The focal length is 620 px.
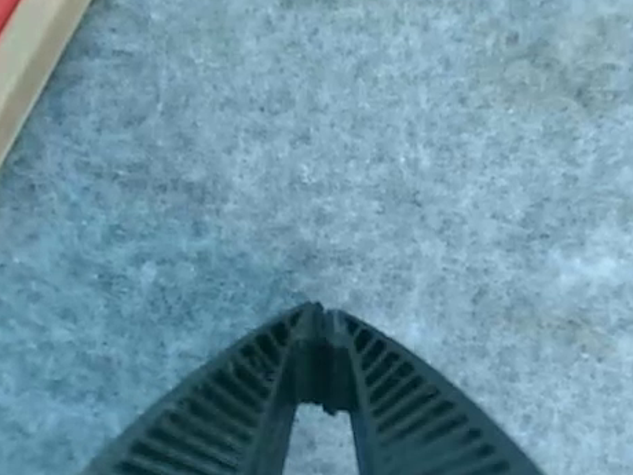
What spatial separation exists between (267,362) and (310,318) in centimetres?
1.3

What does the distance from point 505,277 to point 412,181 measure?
0.031 metres

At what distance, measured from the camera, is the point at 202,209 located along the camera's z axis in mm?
146

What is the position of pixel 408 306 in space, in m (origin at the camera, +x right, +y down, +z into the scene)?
(0.021, 0.015, 0.139)

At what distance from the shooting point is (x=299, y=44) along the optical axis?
0.150 meters

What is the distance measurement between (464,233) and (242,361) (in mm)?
61

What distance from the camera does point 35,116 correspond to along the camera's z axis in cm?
15.3

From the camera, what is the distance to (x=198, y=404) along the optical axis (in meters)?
0.099

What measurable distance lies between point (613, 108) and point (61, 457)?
5.79 inches

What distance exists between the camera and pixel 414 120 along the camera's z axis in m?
0.145

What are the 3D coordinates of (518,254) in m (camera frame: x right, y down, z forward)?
(0.046, 0.004, 0.139)

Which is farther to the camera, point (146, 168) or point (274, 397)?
point (146, 168)

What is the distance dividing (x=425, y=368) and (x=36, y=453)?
90 millimetres

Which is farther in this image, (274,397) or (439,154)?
(439,154)

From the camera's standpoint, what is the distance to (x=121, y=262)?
0.146 meters

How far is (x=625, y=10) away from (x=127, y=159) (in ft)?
0.412

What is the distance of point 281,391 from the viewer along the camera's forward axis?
0.103 metres

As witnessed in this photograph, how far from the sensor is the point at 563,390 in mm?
134

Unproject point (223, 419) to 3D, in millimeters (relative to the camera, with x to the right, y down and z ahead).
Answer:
(-14, 27, 96)

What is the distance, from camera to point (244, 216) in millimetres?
145

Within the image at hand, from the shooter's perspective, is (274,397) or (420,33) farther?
(420,33)
